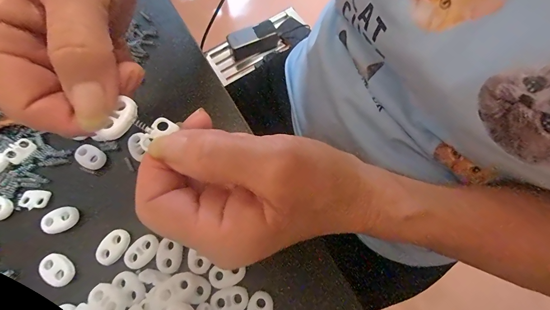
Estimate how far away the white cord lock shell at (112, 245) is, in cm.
17.7
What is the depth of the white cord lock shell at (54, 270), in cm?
17.5
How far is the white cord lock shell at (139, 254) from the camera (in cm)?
17.3
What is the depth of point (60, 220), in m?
0.18
